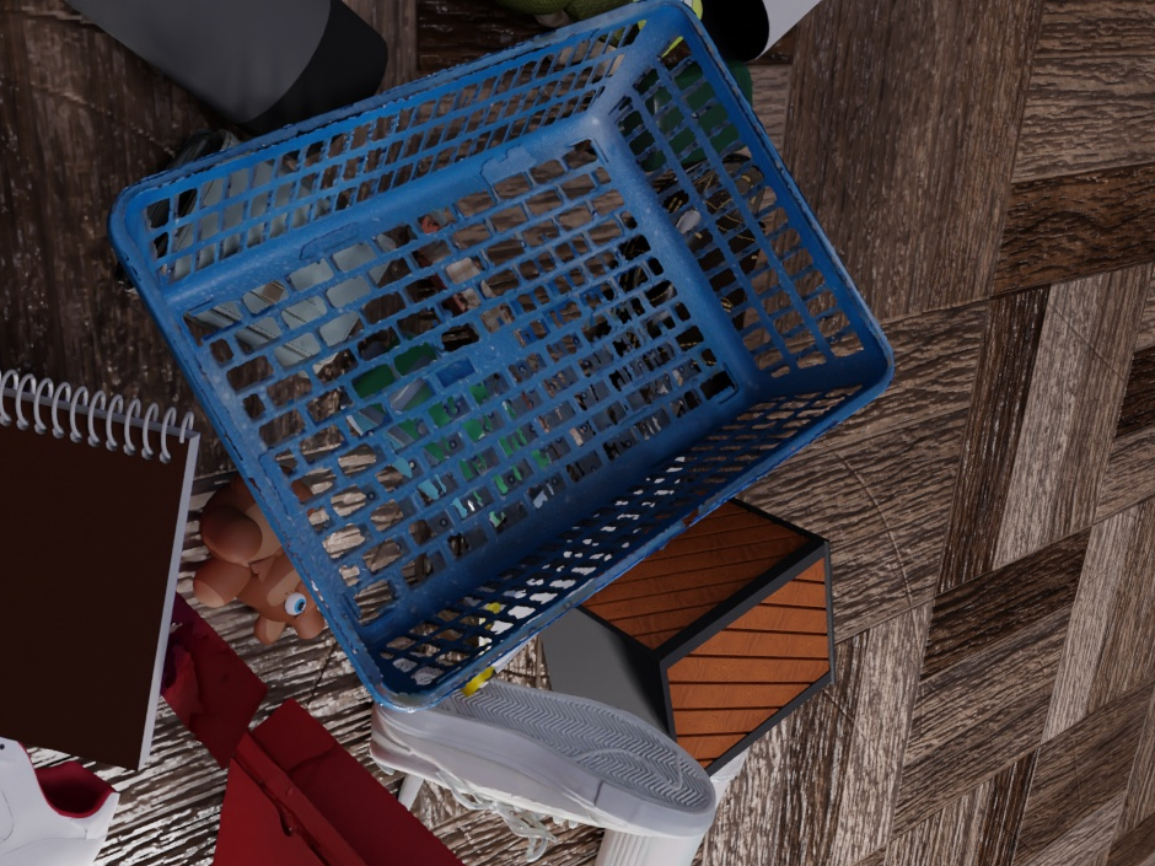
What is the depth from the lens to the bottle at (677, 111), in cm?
73.7
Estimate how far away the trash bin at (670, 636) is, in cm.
86.6
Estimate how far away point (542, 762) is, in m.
0.730
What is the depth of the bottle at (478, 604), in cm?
78.5
